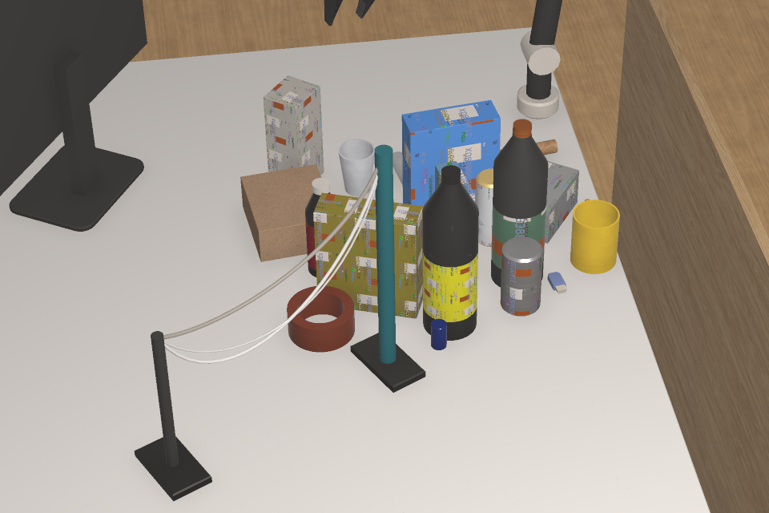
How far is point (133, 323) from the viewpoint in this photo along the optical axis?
124.44 inches

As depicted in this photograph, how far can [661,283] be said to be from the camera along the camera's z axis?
377.3 centimetres

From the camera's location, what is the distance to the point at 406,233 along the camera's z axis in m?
3.05

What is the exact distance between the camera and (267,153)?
134.00 inches

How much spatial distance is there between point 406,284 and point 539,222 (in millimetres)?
239

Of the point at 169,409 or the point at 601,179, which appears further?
the point at 601,179

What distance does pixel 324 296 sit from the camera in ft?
10.32

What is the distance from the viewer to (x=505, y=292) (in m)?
3.14

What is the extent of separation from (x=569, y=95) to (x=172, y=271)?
6.077 ft

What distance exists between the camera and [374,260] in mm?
3098

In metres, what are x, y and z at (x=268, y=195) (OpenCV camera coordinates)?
(-0.200, -0.106, 3.311)

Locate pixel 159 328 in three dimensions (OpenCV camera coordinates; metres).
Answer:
(-0.369, 0.118, 3.151)

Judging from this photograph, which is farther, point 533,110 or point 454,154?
point 533,110

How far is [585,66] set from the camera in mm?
4964

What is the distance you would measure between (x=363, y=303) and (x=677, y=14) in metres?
2.27

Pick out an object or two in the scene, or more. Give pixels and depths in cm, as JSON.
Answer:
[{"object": "bottle", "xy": [518, 194], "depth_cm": 307.7}]

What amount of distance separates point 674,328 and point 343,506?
108.3 cm

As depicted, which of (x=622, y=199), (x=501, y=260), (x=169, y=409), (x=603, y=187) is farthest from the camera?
(x=603, y=187)
